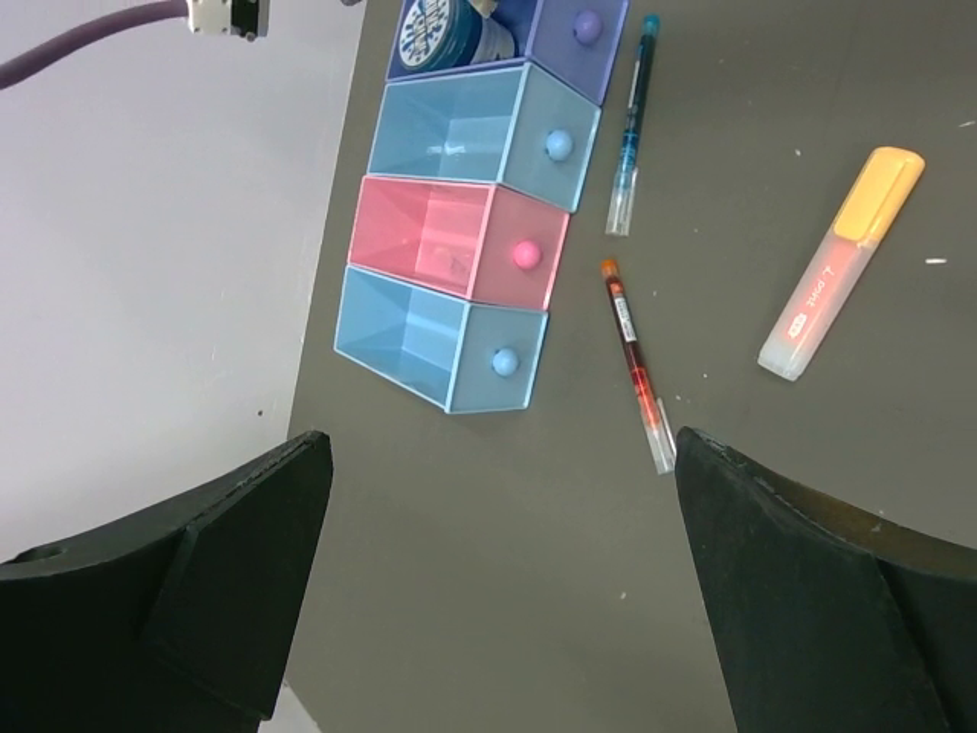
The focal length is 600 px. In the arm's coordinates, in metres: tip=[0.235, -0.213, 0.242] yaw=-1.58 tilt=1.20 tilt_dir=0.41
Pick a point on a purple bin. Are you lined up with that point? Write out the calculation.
Purple bin: at (571, 37)
Where the gripper would land if it went straight down: (822, 450)
Offset right in the picture ~ -0.108 m
Offset up in the picture ~ 0.261 m
Picture right, in the arm's axes = (cos(yaw), sin(yaw)) = (cos(-1.58), sin(-1.58)) = (-0.009, -1.000)
Picture up, in the arm's axes = (-sin(yaw), cos(yaw)) = (1.000, -0.009)
Move = offset right * picture right + offset up * picture up = -0.108 * (-0.009, -1.000) + 0.261 * (1.000, -0.009) = (0.262, 0.106) m
Target = tip + move = (0.235, -0.213) + (0.262, 0.106) = (0.497, -0.107) m
Length of the move = sqrt(0.262**2 + 0.106**2) = 0.283 m
Lined up (within 0.02 m)? 0.283 >= 0.02, so no
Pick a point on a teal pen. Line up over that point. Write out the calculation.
Teal pen: at (626, 179)
Where the gripper would land if it went straight down: (822, 450)
Offset right in the picture ~ -0.101 m
Offset up in the picture ~ 0.176 m
Picture right, in the arm's axes = (cos(yaw), sin(yaw)) = (cos(-1.58), sin(-1.58)) = (-0.009, -1.000)
Picture up, in the arm's axes = (-sin(yaw), cos(yaw)) = (1.000, -0.009)
Move = offset right * picture right + offset up * picture up = -0.101 * (-0.009, -1.000) + 0.176 * (1.000, -0.009) = (0.177, 0.099) m
Target = tip + move = (0.235, -0.213) + (0.177, 0.099) = (0.412, -0.114) m
Length of the move = sqrt(0.177**2 + 0.099**2) = 0.203 m
Lined up to begin with (within 0.02 m)? 0.203 >= 0.02, so no
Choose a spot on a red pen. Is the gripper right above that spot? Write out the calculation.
Red pen: at (652, 411)
Where the gripper would land if it went straight down: (822, 450)
Offset right in the picture ~ -0.091 m
Offset up in the picture ~ 0.024 m
Picture right, in the arm's axes = (cos(yaw), sin(yaw)) = (cos(-1.58), sin(-1.58)) = (-0.009, -1.000)
Picture up, in the arm's axes = (-sin(yaw), cos(yaw)) = (1.000, -0.009)
Move = offset right * picture right + offset up * picture up = -0.091 * (-0.009, -1.000) + 0.024 * (1.000, -0.009) = (0.025, 0.091) m
Target = tip + move = (0.235, -0.213) + (0.025, 0.091) = (0.260, -0.122) m
Length of the move = sqrt(0.025**2 + 0.091**2) = 0.094 m
Lined up (within 0.02 m)? 0.094 >= 0.02, so no
